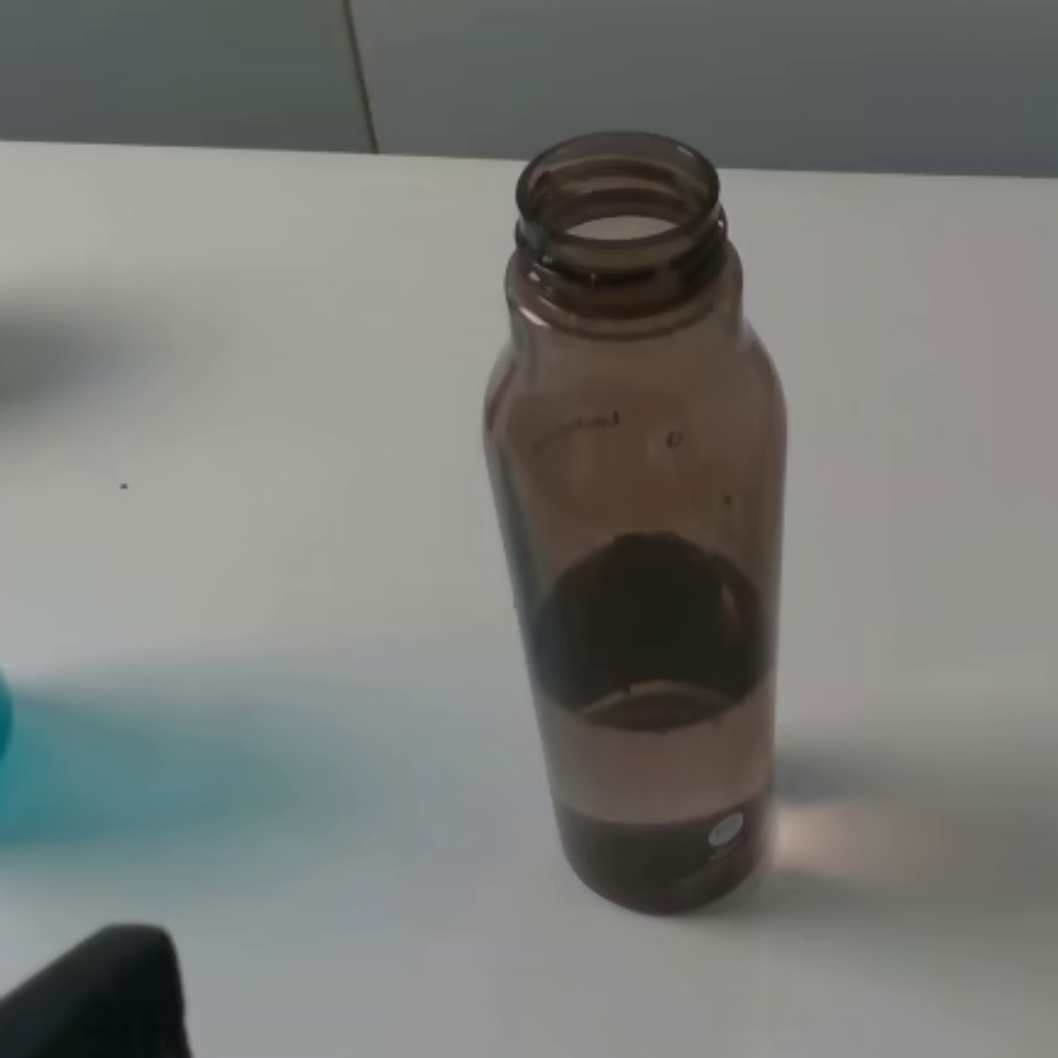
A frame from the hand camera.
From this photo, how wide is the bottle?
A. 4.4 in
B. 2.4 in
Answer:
B. 2.4 in
